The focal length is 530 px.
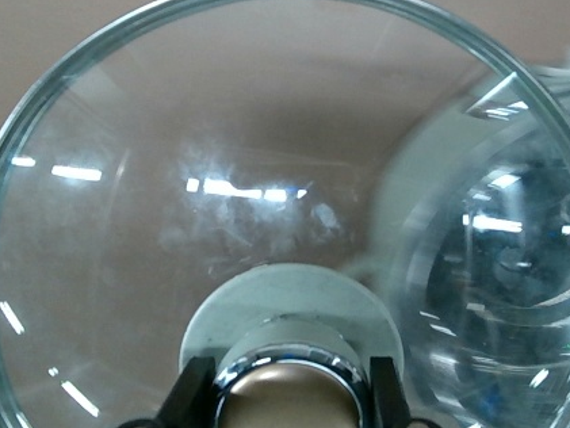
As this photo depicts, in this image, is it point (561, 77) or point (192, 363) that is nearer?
point (192, 363)

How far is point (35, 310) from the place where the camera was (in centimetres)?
22.5

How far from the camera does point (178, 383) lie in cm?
14.5

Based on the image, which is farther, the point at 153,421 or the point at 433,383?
the point at 433,383

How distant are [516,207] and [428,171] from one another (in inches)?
1.69

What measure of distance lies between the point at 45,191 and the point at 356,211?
0.17 metres

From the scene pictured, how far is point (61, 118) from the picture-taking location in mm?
191

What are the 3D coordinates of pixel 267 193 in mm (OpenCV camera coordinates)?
(-9, -11, 278)

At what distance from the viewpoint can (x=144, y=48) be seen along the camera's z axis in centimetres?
29.0

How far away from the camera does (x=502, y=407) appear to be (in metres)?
0.22

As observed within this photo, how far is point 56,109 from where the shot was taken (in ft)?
0.61

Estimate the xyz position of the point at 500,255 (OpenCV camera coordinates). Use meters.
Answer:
(0.093, 0.018, 0.221)

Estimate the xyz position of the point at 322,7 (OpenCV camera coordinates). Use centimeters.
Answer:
(2.6, -13.9, 34.6)

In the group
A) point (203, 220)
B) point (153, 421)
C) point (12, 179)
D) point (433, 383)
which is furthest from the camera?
point (203, 220)

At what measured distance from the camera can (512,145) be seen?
19.8 centimetres

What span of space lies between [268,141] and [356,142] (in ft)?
0.20

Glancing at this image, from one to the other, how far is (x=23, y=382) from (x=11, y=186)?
0.08 m

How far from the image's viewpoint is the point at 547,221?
0.20 meters

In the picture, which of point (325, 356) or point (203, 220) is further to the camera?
point (203, 220)

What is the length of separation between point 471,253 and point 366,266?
0.07 meters

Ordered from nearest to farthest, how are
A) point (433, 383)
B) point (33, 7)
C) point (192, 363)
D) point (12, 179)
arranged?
point (192, 363)
point (12, 179)
point (433, 383)
point (33, 7)

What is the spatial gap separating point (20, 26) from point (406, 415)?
0.39 metres

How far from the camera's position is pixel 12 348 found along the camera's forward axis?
0.22 metres
